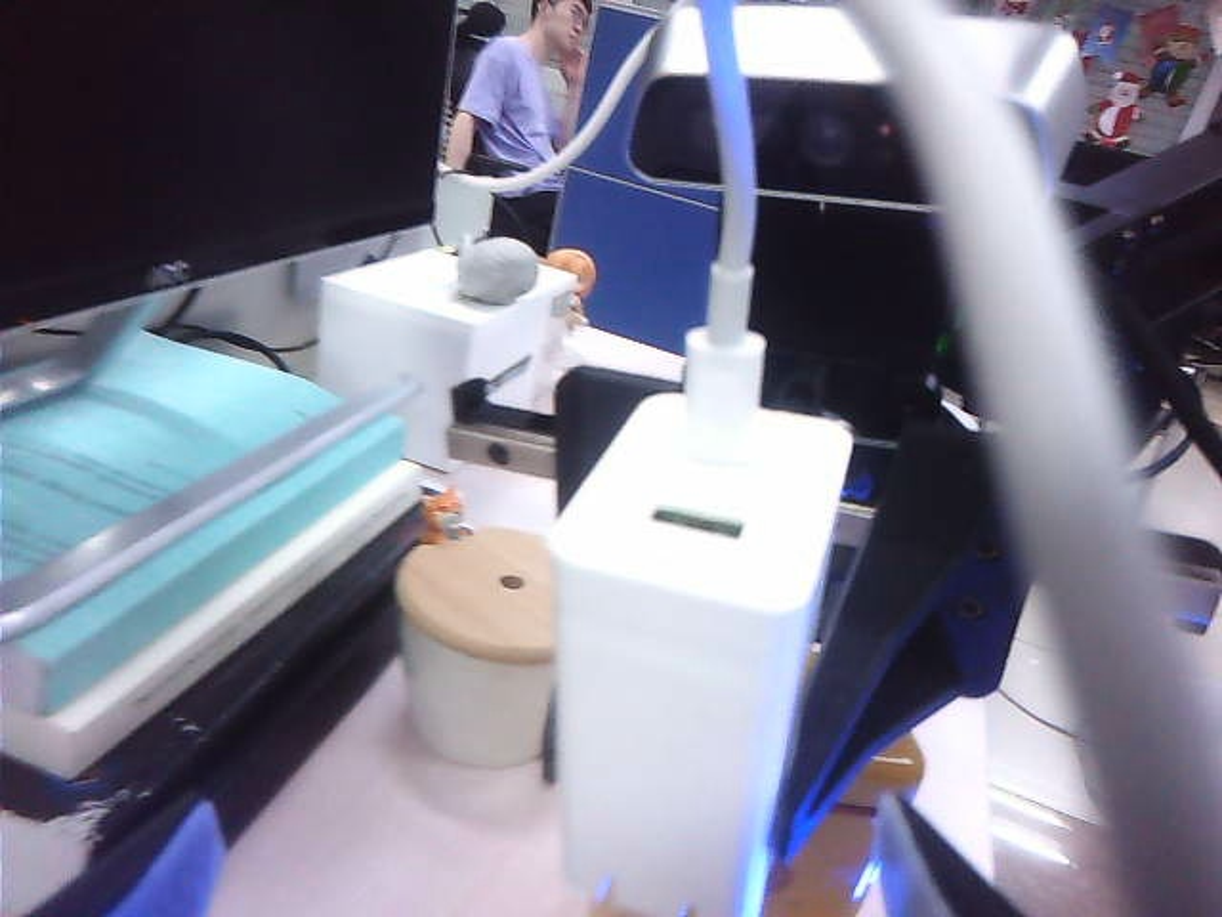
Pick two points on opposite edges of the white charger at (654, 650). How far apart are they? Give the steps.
True size ≈ 3.0 cm
Edges: (557, 631), (801, 679)
Apparent size = √((801 − 557)² + (679 − 631)²) = 249 px
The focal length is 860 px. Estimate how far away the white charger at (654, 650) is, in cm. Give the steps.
Depth = focal length × true size ÷ apparent size = 860 × 3.0 ÷ 249 = 10.4 cm
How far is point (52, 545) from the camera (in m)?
0.342
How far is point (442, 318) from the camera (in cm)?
62.4
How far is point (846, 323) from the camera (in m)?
0.185
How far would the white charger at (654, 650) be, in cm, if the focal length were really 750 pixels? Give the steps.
Depth = focal length × true size ÷ apparent size = 750 × 3.0 ÷ 249 = 9.0 cm
